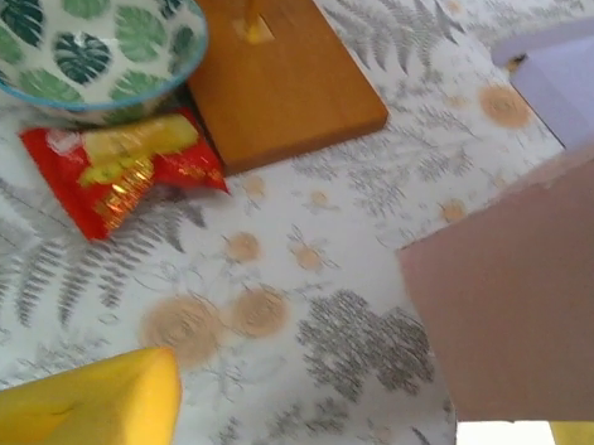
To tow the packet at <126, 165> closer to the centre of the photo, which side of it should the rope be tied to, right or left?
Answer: right
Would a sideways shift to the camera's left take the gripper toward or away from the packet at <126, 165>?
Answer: toward
